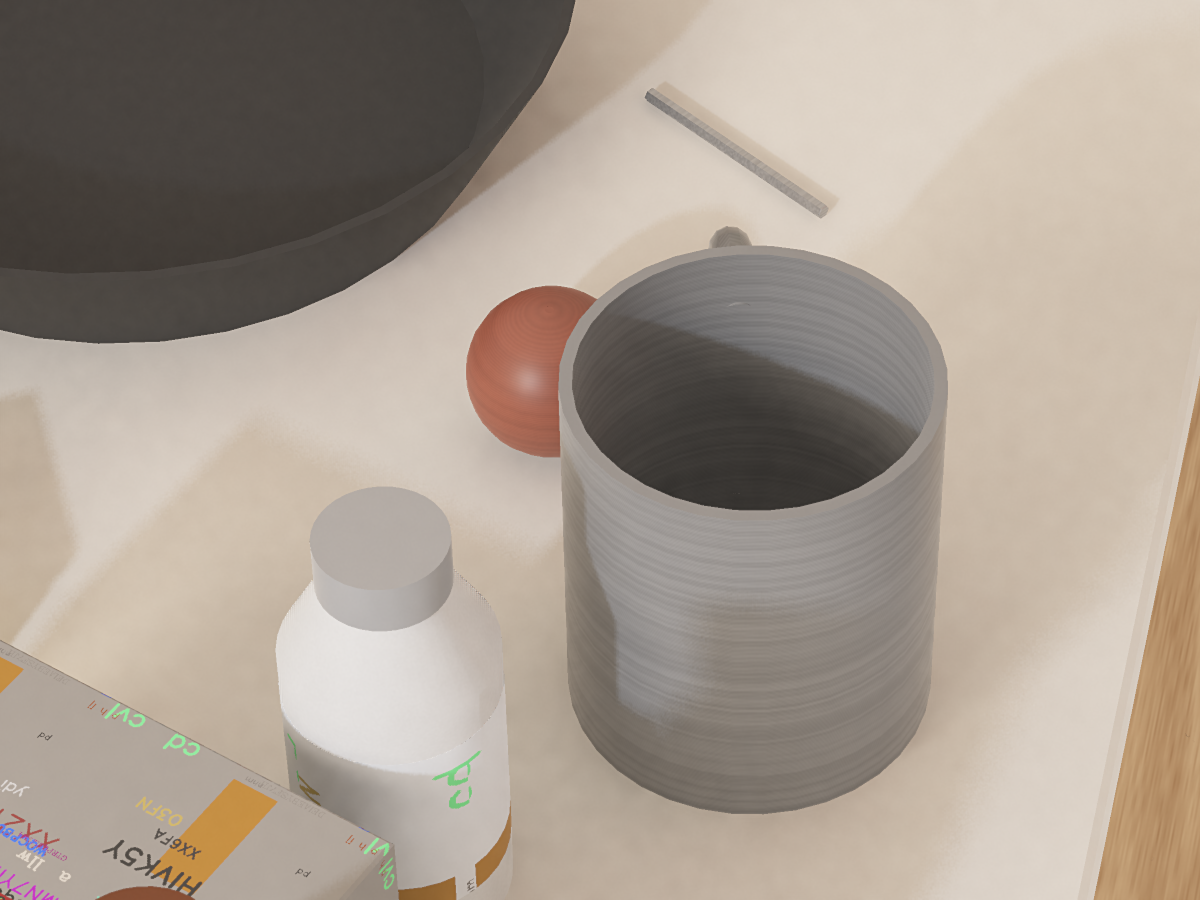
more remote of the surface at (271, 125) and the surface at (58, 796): The surface at (271, 125)
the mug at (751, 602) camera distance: 94.0 cm
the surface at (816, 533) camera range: 92.7 cm
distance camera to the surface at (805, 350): 99.9 cm
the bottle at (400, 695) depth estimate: 90.8 cm
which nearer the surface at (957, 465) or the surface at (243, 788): The surface at (243, 788)
